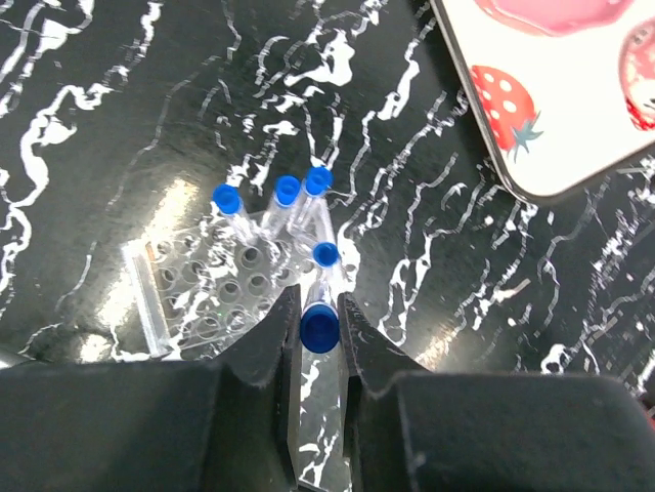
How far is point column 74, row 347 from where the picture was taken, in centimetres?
27.4 centimetres
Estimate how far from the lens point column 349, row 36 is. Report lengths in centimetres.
29.4 centimetres
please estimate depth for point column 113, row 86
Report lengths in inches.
10.4 inches
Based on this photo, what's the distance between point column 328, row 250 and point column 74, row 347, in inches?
7.8 inches
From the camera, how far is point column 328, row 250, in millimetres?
213 millimetres
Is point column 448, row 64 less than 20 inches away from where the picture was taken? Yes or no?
yes
